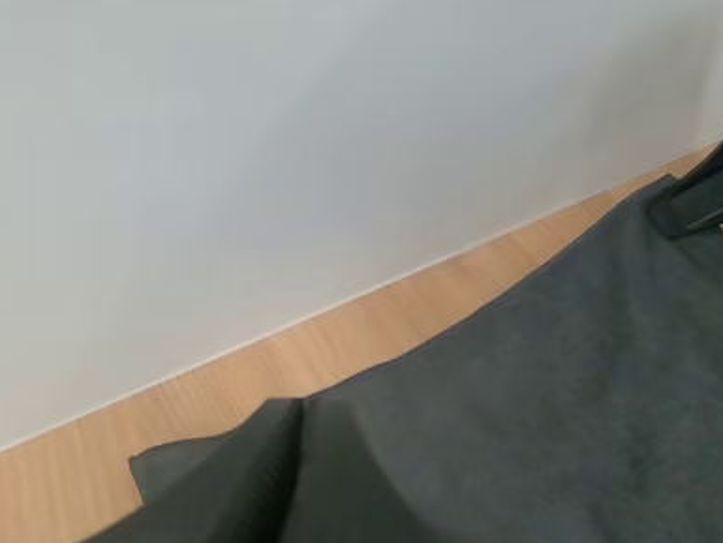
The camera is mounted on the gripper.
Query: How far would I have to move to get from the towel located at 616,457 to pixel 79,34 in a straight line?
Options: 221 millimeters | 89 millimeters | 140 millimeters | 349 millimeters
Result: 349 millimeters
Query: depth of the towel located at 616,457
Options: 681 millimeters | 412 millimeters
Result: 412 millimeters
Query: What distance separates pixel 260,331 from the camera?
Options: 469 millimeters | 687 millimeters
Result: 469 millimeters
Query: Find the distance between pixel 536,130 and the camera.
Options: 862 millimeters | 449 millimeters | 122 millimeters | 234 millimeters
Result: 449 millimeters
Query: Depth of pixel 79,209 from the viewer?
Options: 352 millimeters | 197 millimeters
Result: 352 millimeters
